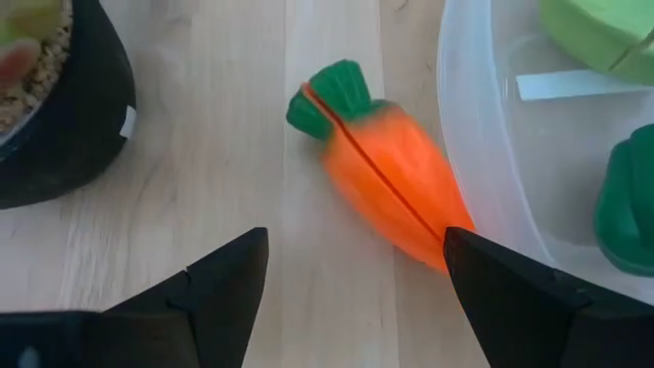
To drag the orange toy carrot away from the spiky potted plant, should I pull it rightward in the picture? Yes.
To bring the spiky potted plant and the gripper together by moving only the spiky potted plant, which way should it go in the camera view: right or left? Right.
